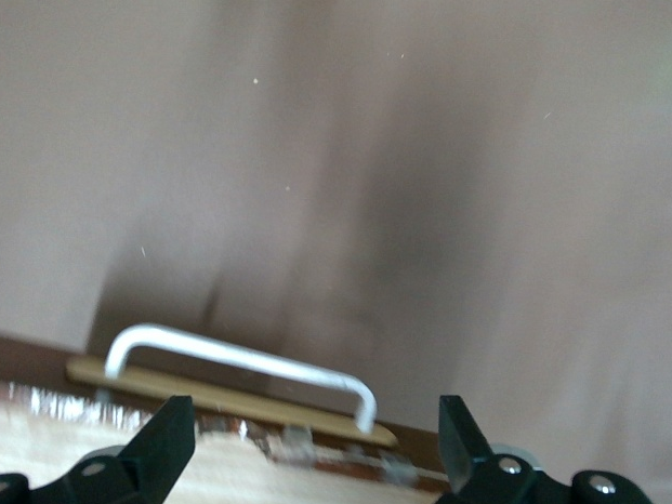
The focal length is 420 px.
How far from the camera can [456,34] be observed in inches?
16.70

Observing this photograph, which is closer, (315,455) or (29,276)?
(315,455)

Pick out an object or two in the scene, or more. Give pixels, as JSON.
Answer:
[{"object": "white handle", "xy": [248, 365]}]

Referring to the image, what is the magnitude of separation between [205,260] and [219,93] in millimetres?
155

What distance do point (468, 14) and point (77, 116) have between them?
1.269ft

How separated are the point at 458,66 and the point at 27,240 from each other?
17.28 inches

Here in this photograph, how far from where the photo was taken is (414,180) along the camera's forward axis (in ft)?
1.393

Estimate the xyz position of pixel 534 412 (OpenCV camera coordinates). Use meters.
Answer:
(0.221, 0.179, 0.462)

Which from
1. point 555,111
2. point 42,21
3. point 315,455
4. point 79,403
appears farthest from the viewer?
point 555,111

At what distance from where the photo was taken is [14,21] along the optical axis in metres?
0.357

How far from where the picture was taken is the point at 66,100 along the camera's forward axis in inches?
14.41

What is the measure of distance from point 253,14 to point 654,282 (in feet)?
1.716

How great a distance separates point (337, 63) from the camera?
40.5 cm

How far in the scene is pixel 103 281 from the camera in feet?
1.243

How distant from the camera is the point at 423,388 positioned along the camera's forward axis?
1.437 ft

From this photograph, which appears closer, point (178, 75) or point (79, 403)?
point (79, 403)

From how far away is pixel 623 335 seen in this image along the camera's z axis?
478 mm

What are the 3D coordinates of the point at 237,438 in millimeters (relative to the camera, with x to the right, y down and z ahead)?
(-64, 120, 268)
